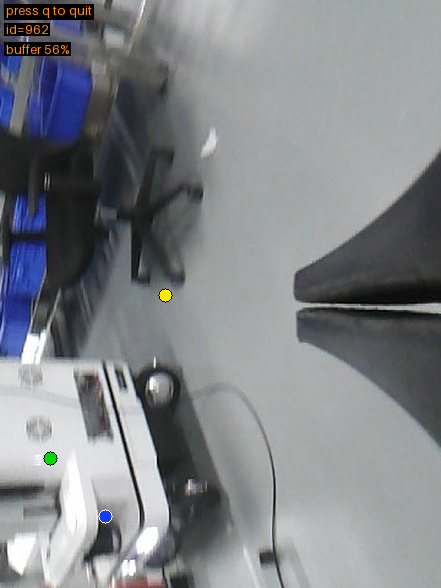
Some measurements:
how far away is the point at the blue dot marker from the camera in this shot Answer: 6.5 ft
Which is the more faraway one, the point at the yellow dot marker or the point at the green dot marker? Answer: the point at the yellow dot marker
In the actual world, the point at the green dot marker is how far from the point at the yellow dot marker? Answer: 3.1 ft
